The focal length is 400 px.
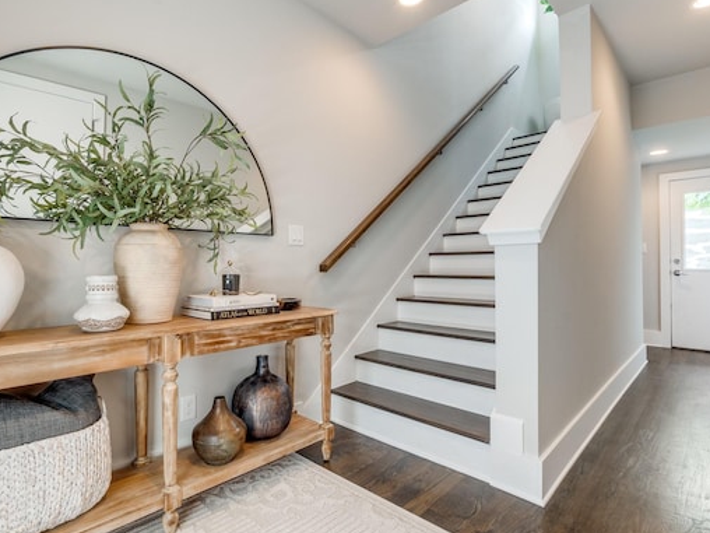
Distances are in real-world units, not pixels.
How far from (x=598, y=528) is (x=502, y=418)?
449 mm

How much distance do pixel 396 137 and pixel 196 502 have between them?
2.50m

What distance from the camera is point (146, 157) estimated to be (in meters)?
1.39

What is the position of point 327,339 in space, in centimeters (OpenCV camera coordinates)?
(-14, 34, 189)

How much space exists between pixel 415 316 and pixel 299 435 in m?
1.28

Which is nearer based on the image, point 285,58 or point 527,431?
point 527,431

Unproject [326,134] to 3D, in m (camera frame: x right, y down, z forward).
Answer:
(-0.18, -0.79, 2.36)

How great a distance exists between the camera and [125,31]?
4.92 feet

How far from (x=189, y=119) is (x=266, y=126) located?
1.42ft

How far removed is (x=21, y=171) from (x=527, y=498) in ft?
7.37

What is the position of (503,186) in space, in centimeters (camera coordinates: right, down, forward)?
(134, -73, 372)

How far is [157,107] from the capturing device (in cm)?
159

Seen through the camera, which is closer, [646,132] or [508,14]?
[646,132]

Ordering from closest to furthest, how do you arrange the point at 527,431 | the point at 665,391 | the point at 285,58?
the point at 527,431, the point at 285,58, the point at 665,391

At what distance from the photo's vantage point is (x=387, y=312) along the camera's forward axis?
2820 millimetres

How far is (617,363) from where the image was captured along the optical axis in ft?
9.51

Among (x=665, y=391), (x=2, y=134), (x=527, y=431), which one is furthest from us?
(x=665, y=391)

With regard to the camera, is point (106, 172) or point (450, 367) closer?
point (106, 172)

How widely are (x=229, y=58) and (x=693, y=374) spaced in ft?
14.1

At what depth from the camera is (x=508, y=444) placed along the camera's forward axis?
1.71 meters

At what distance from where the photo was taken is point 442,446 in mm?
1945

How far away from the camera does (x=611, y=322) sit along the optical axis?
2746 mm

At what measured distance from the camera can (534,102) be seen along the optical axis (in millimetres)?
5121
